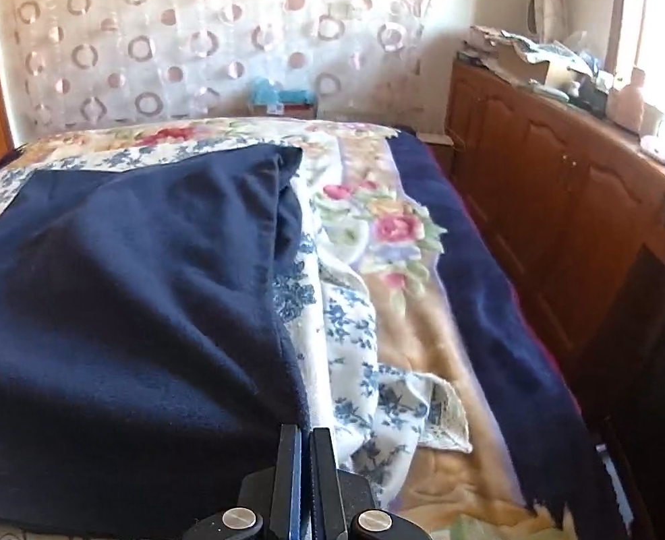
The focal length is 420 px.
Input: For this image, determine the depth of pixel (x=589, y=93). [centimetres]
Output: 127.2 cm
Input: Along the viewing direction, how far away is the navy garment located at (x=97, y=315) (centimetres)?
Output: 15.6 cm
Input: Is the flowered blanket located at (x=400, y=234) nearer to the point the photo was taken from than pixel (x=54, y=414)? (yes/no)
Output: No
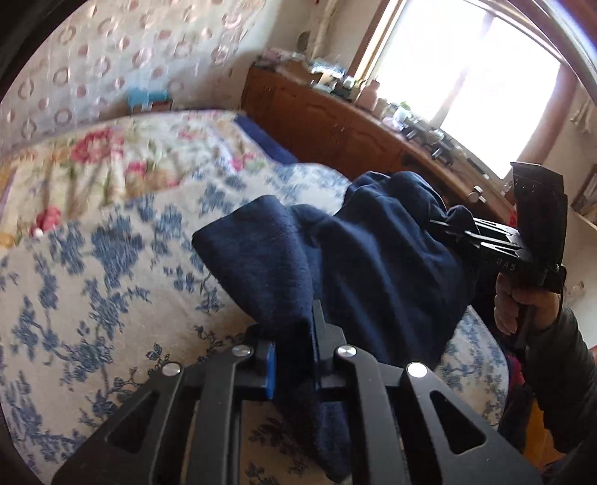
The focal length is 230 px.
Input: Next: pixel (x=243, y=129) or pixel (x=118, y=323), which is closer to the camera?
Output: Pixel (x=118, y=323)
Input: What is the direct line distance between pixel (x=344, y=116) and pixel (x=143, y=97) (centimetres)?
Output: 136.6 cm
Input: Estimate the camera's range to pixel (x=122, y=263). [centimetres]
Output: 14.5 cm
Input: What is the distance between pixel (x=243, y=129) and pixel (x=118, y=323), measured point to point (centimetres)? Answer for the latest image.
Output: 111.7 cm
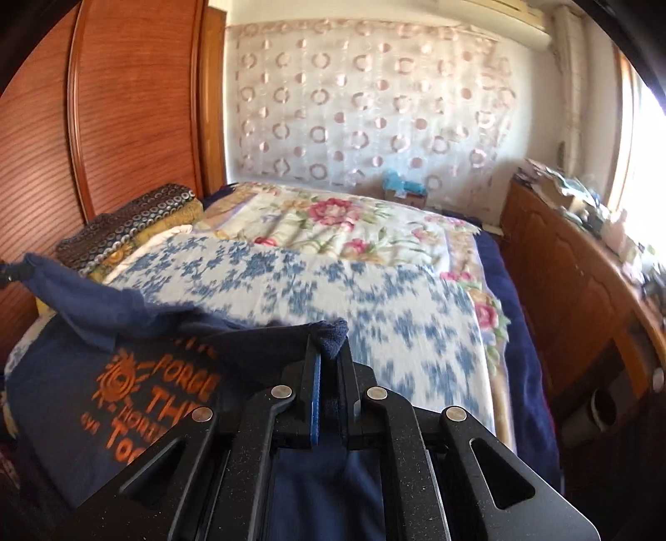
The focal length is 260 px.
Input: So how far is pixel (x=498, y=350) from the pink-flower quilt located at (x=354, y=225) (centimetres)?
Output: 74.8 cm
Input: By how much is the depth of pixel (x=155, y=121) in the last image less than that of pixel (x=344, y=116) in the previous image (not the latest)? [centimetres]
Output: 36.6 cm
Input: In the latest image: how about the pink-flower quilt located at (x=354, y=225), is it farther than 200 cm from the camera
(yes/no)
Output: No
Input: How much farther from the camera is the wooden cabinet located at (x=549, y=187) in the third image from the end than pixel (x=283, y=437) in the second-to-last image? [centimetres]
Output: 112.8 cm
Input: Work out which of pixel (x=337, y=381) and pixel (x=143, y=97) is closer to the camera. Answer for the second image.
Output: Pixel (x=337, y=381)
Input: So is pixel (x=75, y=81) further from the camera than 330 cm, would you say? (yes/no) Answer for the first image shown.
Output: No
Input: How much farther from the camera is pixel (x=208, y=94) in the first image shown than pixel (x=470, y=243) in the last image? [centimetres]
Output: 90.3 cm
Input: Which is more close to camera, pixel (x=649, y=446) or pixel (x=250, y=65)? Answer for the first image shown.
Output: Pixel (x=649, y=446)
